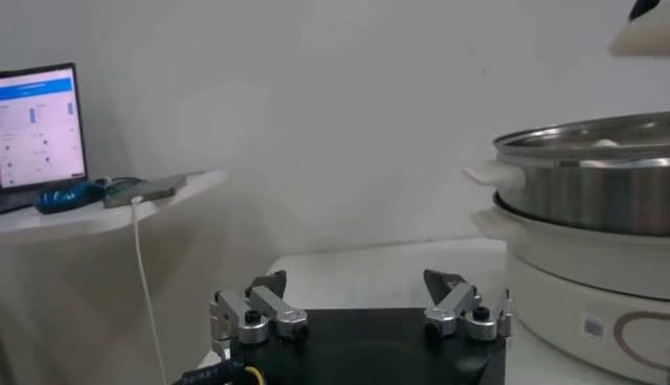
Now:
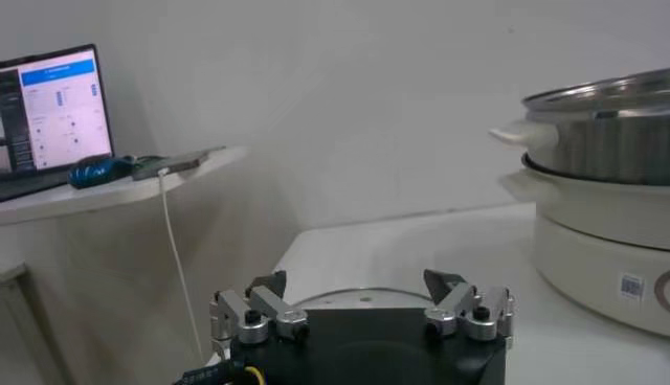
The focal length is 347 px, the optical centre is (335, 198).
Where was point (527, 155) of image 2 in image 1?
[497, 193]
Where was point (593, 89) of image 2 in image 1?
[558, 131]
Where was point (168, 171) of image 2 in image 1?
[141, 199]
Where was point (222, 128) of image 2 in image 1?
[201, 151]
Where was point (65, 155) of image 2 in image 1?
[34, 173]
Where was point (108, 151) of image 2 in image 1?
[81, 171]
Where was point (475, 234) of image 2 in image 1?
[450, 266]
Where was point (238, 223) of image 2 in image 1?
[214, 247]
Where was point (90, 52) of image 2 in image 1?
[68, 71]
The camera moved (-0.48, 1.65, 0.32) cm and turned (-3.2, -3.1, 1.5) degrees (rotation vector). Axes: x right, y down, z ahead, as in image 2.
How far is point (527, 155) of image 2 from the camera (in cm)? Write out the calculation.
Match in image 1: (497, 193)
Lens distortion: small
With the camera's turn undone = (497, 193) rotated by (3.2, 3.1, -1.5) degrees = (521, 169)
Shift in y = 169 - 155 = 14 px
Pixels from centre = 169 - 198 = -29 px
Depth = (focal length · move down - pixels from centre · move ahead) / shift = (347 · 1.65 - (-29) · 0.32) / 14 = (572.55 - (-9.28)) / 14 = 581.83 / 14 = 41.6 cm
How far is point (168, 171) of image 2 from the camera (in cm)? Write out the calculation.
Match in image 1: (141, 199)
Lens distortion: small
With the camera's turn undone = (141, 199) rotated by (3.2, 3.1, -1.5) degrees = (165, 185)
Shift in y = 185 - 171 = 14 px
Pixels from centre = 185 - 198 = -13 px
Depth = (focal length · move down - pixels from centre · move ahead) / shift = (347 · 1.65 - (-13) · 0.32) / 14 = (572.55 - (-4.16)) / 14 = 576.71 / 14 = 41.2 cm
